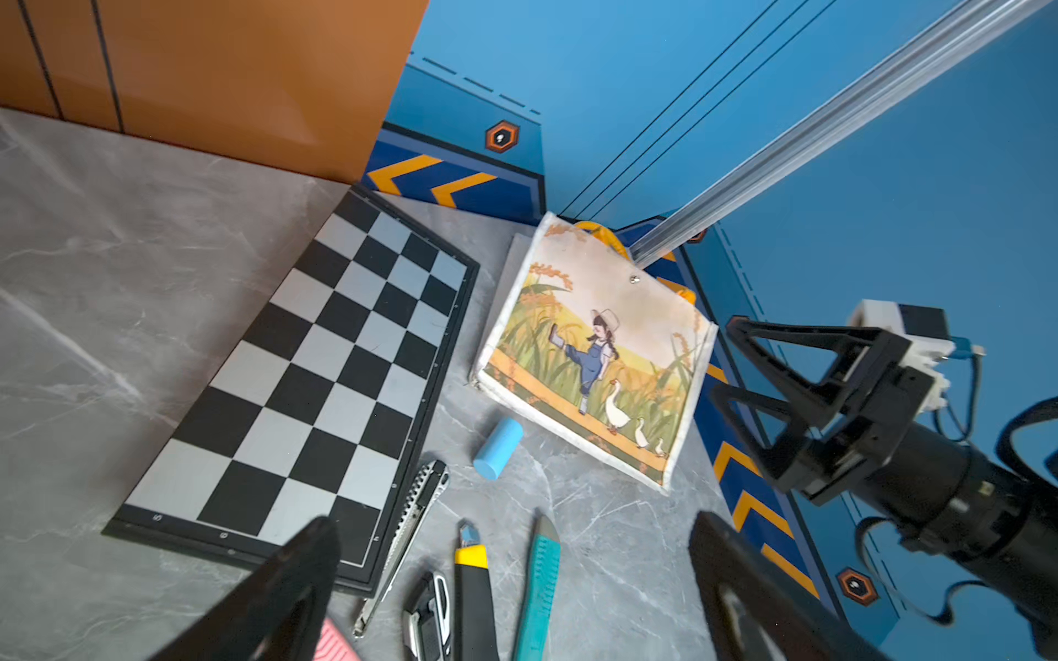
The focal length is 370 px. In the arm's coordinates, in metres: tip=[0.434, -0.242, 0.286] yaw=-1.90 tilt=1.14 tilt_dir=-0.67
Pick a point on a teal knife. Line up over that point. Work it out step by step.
Teal knife: at (541, 576)
Going straight down, the gripper lands at: (310, 559)
Offset right in the image ≈ 0.210 m
Offset up in the image ≈ -0.012 m
Image right, in the arm's axes = (cos(yaw), sin(yaw)) = (cos(-1.90), sin(-1.90)) = (-0.323, -0.946)
Image up, in the arm's axes = (-sin(yaw), cos(yaw)) = (0.946, -0.323)
Move = offset right × image right + offset up × image up = 0.210 × (-0.323, -0.946) + (-0.012) × (0.946, -0.323) = (-0.079, -0.195) m
Goal = tip + move = (0.434, -0.242) + (-0.079, -0.195) = (0.355, -0.437) m
Distance to move = √((-0.079)² + (-0.195)²) = 0.210 m
Lined up to begin with (within 0.02 m)? 0.210 ≥ 0.02, so no
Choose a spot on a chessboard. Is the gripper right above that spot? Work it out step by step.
Chessboard: at (295, 442)
Going straight down, the gripper lands at: (310, 559)
Offset right in the image ≈ -0.036 m
Offset up in the image ≈ 0.067 m
Image right, in the arm's axes = (cos(yaw), sin(yaw)) = (cos(-1.90), sin(-1.90)) = (-0.323, -0.946)
Image up, in the arm's axes = (-sin(yaw), cos(yaw)) = (0.946, -0.323)
Move = offset right × image right + offset up × image up = -0.036 × (-0.323, -0.946) + 0.067 × (0.946, -0.323) = (0.075, 0.012) m
Goal = tip + move = (0.434, -0.242) + (0.075, 0.012) = (0.509, -0.230) m
Distance to move = √(0.075² + 0.012²) = 0.076 m
Lined up (within 0.02 m)? 0.076 ≥ 0.02, so no
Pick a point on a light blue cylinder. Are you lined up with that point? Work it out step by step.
Light blue cylinder: at (494, 455)
Going straight down, the gripper lands at: (310, 559)
Offset right in the image ≈ 0.143 m
Offset up in the image ≈ 0.086 m
Image right, in the arm's axes = (cos(yaw), sin(yaw)) = (cos(-1.90), sin(-1.90)) = (-0.323, -0.946)
Image up, in the arm's axes = (-sin(yaw), cos(yaw)) = (0.946, -0.323)
Move = offset right × image right + offset up × image up = 0.143 × (-0.323, -0.946) + 0.086 × (0.946, -0.323) = (0.035, -0.163) m
Goal = tip + move = (0.434, -0.242) + (0.035, -0.163) = (0.469, -0.405) m
Distance to move = √(0.035² + (-0.163)²) = 0.167 m
Lined up (within 0.02 m)? 0.167 ≥ 0.02, so no
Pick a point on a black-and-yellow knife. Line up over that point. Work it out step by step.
Black-and-yellow knife: at (475, 618)
Going straight down, the gripper lands at: (310, 559)
Offset right in the image ≈ 0.135 m
Offset up in the image ≈ -0.039 m
Image right, in the arm's axes = (cos(yaw), sin(yaw)) = (cos(-1.90), sin(-1.90)) = (-0.323, -0.946)
Image up, in the arm's axes = (-sin(yaw), cos(yaw)) = (0.946, -0.323)
Move = offset right × image right + offset up × image up = 0.135 × (-0.323, -0.946) + (-0.039) × (0.946, -0.323) = (-0.080, -0.115) m
Goal = tip + move = (0.434, -0.242) + (-0.080, -0.115) = (0.354, -0.357) m
Distance to move = √((-0.080)² + (-0.115)²) = 0.140 m
Lined up to begin with (within 0.02 m)? 0.140 ≥ 0.02, so no
